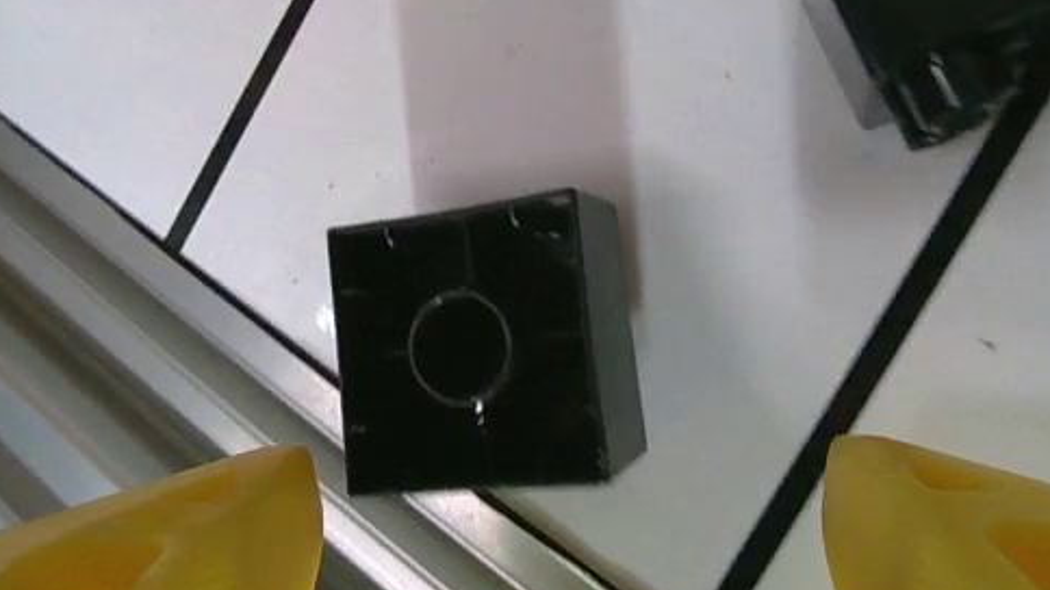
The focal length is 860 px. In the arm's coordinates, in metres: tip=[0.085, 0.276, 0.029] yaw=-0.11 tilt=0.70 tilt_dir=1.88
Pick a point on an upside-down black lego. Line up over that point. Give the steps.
Upside-down black lego: pixel (484, 367)
Spot straight below the gripper: (567, 490)
Gap right in the picture: about -0.009 m
Gap up in the picture: about 0.013 m
Picture right, in the arm's axes = (cos(yaw), sin(yaw)) = (cos(-0.11), sin(-0.11)) = (0.994, -0.110)
Picture up, in the arm's axes = (-sin(yaw), cos(yaw)) = (0.110, 0.994)
Move = gap right * picture right + gap up * picture up = -0.009 * (0.994, -0.110) + 0.013 * (0.110, 0.994) = (-0.008, 0.014) m
Target = tip + move = (0.085, 0.276) + (-0.008, 0.014) = (0.077, 0.290) m
Distance to move = sqrt((-0.008)^2 + 0.014^2) = 0.016 m
Lined up already (within 0.02 m)? 0.016 < 0.02, so yes
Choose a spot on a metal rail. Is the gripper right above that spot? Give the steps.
Metal rail: pixel (7, 296)
Spot straight below the gripper: (567, 490)
Gap right in the picture: about -0.109 m
Gap up in the picture: about 0.023 m
Picture right, in the arm's axes = (cos(yaw), sin(yaw)) = (cos(-0.11), sin(-0.11)) = (0.994, -0.110)
Picture up, in the arm's axes = (-sin(yaw), cos(yaw)) = (0.110, 0.994)
Move = gap right * picture right + gap up * picture up = -0.109 * (0.994, -0.110) + 0.023 * (0.110, 0.994) = (-0.106, 0.035) m
Target = tip + move = (0.085, 0.276) + (-0.106, 0.035) = (-0.021, 0.311) m
Distance to move = sqrt((-0.106)^2 + 0.035^2) = 0.112 m
Lined up (within 0.02 m)? 0.112 >= 0.02, so no
